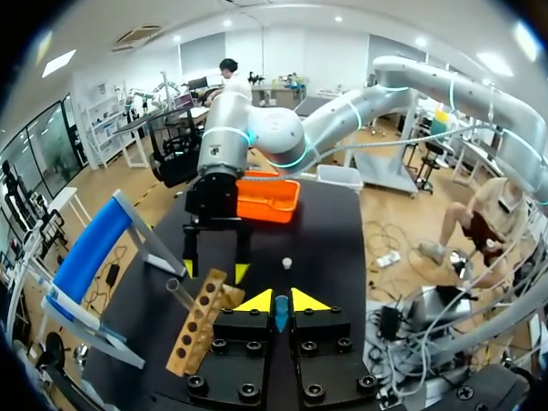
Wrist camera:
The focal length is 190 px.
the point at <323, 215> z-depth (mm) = 627
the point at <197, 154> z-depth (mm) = 1706
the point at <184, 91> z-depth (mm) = 2459
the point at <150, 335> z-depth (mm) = 319
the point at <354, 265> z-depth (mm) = 478
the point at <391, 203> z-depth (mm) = 1853
